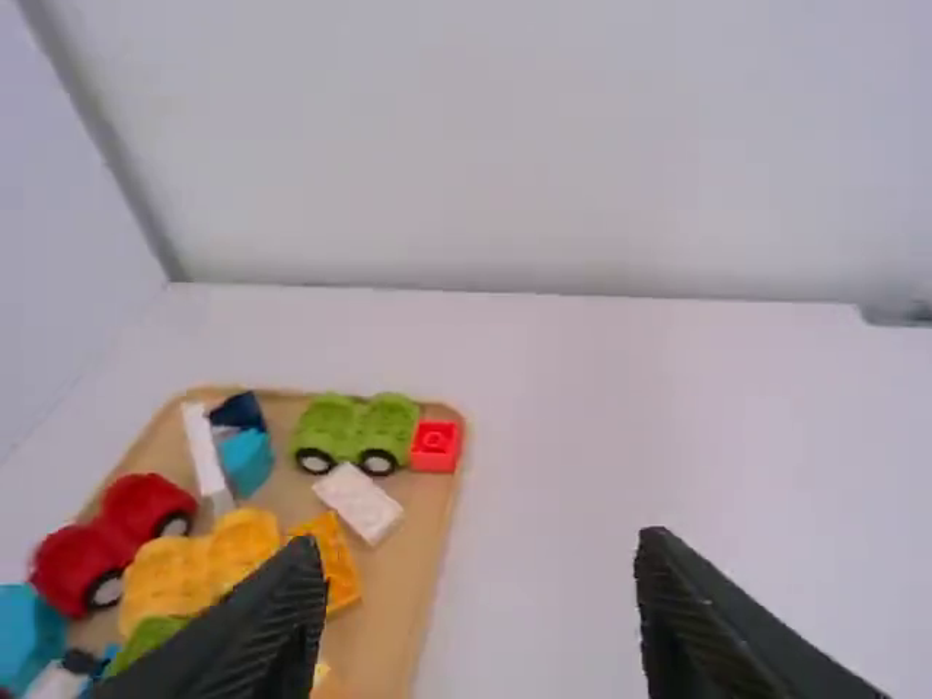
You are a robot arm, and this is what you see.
To fit around the white brick at <360, 503>, the fingers should spread 3.2 centimeters.
A gripper closing on the small red brick at <434, 444> needs an opening of about 3.7 centimeters.
The small red brick at <434, 444> is at a depth of 42.0 centimeters.
The z-distance from the camera to the white brick at <360, 503> is 38.8 centimeters.
